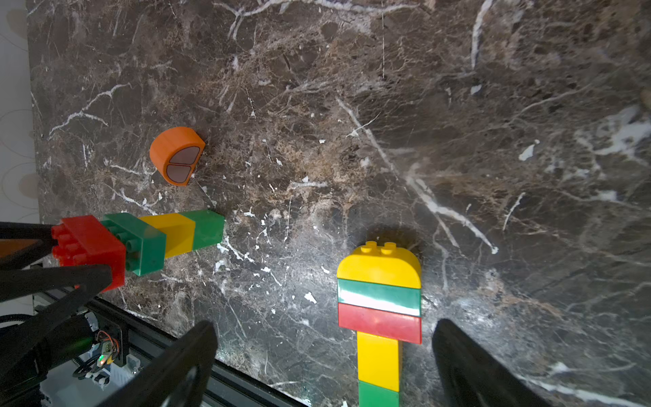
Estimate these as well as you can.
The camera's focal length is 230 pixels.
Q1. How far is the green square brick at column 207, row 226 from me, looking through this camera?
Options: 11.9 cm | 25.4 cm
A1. 25.4 cm

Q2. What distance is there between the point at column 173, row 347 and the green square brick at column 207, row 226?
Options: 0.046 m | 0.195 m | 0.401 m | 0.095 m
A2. 0.195 m

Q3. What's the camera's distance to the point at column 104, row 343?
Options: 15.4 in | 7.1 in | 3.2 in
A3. 15.4 in

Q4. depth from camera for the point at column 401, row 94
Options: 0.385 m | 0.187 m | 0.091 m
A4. 0.187 m

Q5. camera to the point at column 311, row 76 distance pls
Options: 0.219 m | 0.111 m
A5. 0.219 m

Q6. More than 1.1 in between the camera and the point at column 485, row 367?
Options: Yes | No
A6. Yes

